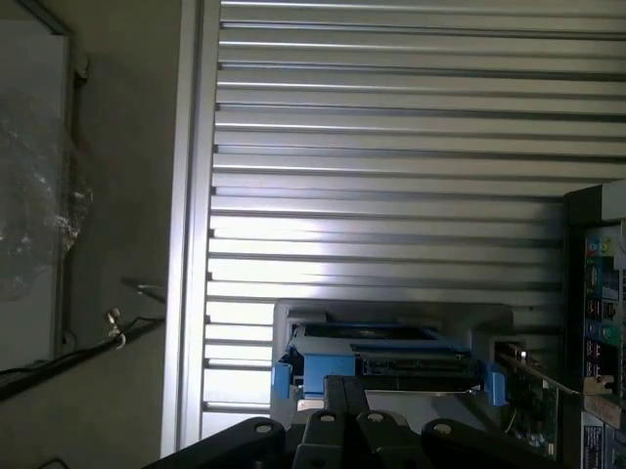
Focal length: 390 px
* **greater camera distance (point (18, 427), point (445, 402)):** Point (18, 427).
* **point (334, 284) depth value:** 354 millimeters.
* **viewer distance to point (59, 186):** 1072 millimeters.
